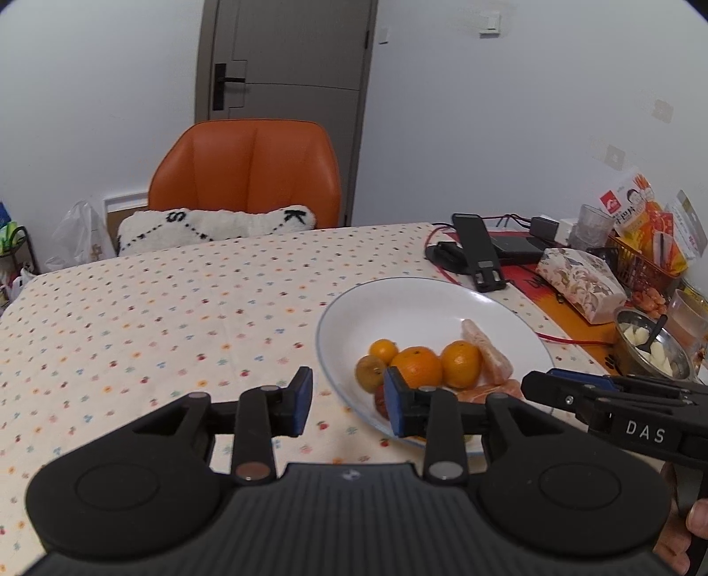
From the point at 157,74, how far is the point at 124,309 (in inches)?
55.59

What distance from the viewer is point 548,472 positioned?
51 mm

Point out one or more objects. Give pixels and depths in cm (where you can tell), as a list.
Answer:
- steel bowl (651, 350)
- orange chair (246, 173): 73.6 cm
- white plate (421, 301): 32.8 cm
- brownish round fruit (371, 372): 23.6 cm
- black phone stand (480, 257): 42.3 cm
- floral tissue pack (580, 277): 38.4 cm

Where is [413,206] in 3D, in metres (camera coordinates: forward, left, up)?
(1.386, -0.278, 0.390)

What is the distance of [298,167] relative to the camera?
0.707m

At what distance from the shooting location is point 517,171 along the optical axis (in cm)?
87.5

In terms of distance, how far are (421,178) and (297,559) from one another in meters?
1.415

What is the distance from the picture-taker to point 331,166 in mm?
681

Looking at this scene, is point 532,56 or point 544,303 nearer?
point 544,303

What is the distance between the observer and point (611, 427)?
104 mm

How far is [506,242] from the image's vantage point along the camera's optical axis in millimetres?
519

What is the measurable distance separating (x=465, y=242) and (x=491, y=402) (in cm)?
36.4

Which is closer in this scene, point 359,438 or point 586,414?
point 586,414

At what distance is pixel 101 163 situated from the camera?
3.731 feet

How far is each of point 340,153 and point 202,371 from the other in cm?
166.1

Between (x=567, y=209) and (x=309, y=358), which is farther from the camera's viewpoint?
(x=567, y=209)

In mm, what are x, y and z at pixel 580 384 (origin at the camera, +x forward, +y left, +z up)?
(140, -124, -47)

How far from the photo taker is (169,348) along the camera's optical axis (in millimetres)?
263
